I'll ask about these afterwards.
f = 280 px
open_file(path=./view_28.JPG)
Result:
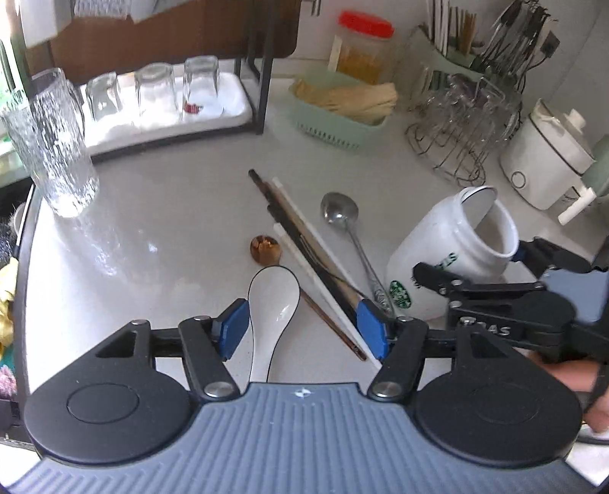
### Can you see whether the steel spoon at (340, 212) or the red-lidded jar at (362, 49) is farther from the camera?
the red-lidded jar

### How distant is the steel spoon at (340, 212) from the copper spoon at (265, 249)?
3.9 in

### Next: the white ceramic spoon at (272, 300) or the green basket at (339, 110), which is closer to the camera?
the white ceramic spoon

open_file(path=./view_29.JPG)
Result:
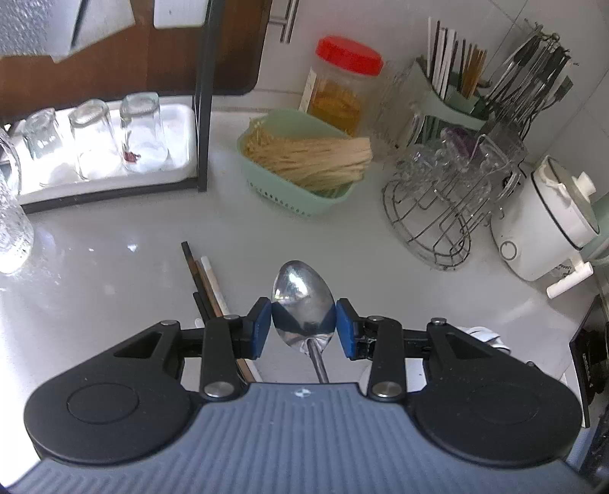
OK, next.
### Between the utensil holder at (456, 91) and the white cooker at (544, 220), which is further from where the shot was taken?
the utensil holder

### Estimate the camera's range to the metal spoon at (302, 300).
5.8 in

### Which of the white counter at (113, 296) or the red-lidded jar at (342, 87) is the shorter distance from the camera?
the white counter

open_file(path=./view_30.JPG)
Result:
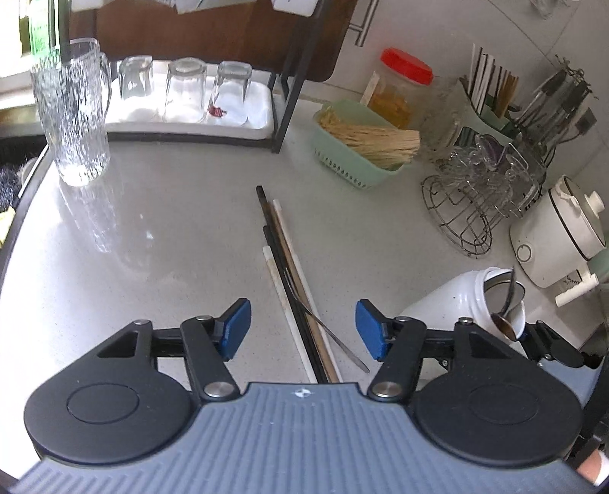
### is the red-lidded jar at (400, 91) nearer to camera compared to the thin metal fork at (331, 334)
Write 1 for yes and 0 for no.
0

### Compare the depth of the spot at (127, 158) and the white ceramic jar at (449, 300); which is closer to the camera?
the white ceramic jar at (449, 300)

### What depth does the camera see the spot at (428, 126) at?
17.7 in

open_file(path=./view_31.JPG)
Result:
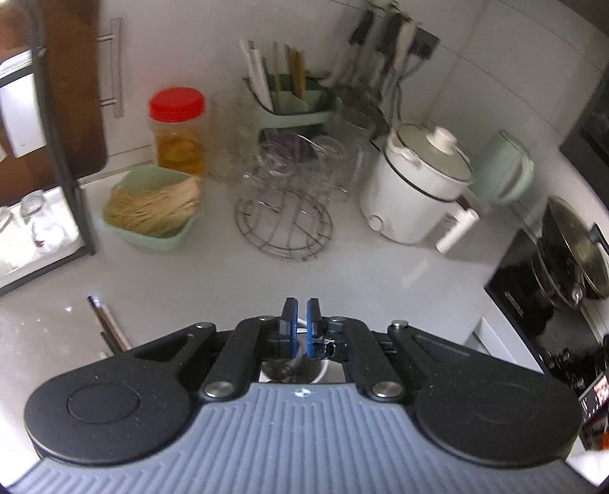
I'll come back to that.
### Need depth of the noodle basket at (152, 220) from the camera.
13.7 in

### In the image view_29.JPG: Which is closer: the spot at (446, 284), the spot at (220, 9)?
the spot at (220, 9)

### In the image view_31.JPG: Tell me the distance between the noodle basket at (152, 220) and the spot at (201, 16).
12.7 in

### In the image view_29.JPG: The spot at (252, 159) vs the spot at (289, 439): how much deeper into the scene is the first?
10.2 in

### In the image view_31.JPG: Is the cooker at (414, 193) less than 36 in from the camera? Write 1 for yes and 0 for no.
1

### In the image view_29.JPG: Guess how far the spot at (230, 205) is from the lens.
12.6 in

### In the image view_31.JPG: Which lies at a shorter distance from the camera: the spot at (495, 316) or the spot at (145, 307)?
the spot at (145, 307)

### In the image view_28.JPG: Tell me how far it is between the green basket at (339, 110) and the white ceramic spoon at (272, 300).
10.3 in

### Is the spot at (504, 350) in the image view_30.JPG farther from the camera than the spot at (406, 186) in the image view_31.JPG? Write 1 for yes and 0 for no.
0

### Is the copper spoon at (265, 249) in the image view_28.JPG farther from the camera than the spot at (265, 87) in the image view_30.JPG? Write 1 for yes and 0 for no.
0

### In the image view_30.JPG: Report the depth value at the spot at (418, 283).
13.1 in

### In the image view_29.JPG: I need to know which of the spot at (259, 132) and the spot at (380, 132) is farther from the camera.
the spot at (380, 132)

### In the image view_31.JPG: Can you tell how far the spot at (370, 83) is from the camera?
21.7 in

